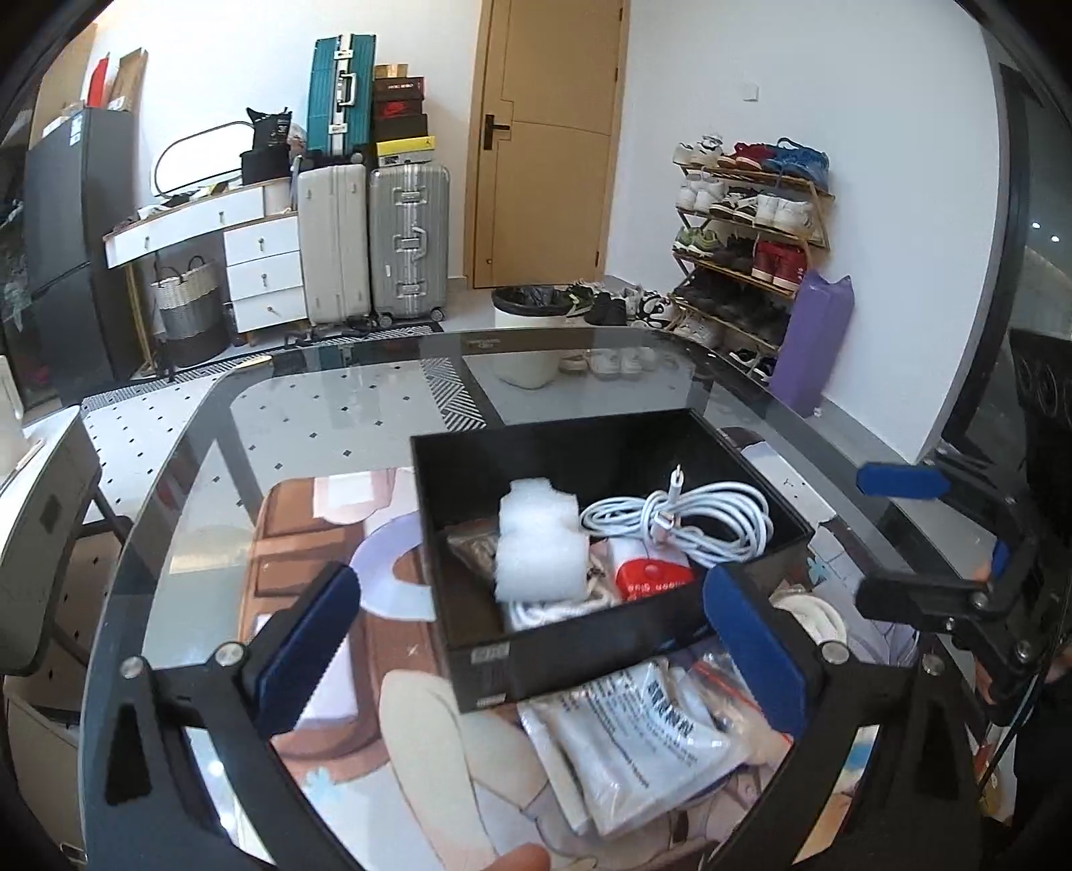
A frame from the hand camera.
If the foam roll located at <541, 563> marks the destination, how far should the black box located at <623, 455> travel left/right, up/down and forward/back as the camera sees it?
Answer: left 5.3 cm, down 4.0 cm and back 9.9 cm
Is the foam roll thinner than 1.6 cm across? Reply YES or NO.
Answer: NO
